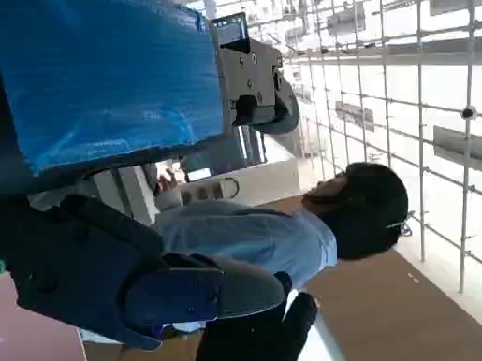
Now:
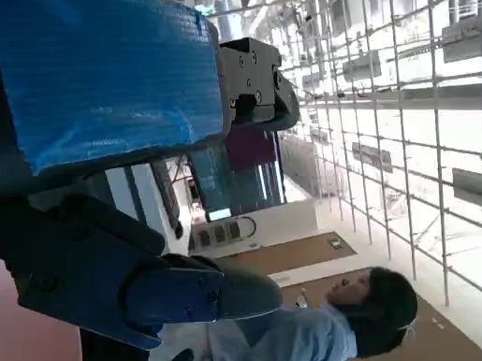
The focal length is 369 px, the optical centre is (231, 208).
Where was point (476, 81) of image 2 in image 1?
[461, 36]
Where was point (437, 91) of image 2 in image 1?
[422, 46]
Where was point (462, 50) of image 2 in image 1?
[449, 2]
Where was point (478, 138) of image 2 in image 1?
[460, 96]
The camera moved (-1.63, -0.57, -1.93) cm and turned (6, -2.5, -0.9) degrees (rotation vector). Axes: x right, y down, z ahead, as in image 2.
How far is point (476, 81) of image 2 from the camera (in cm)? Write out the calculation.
In image 1: (461, 36)
Lens distortion: small
Without the rotation = (461, 36) rotated by (-6, 2.5, 0.9) degrees = (476, 81)
Shift in x = 476 - 476 = 0 px, too small to triangulate
Depth by eye ~ 266.3 cm
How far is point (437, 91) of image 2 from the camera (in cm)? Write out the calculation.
In image 1: (422, 46)
Lens distortion: small
Without the rotation = (422, 46) rotated by (-6, 2.5, 0.9) degrees = (437, 90)
Shift in y = 90 - 91 = -1 px, too small to triangulate
Depth by eye ~ 304.6 cm
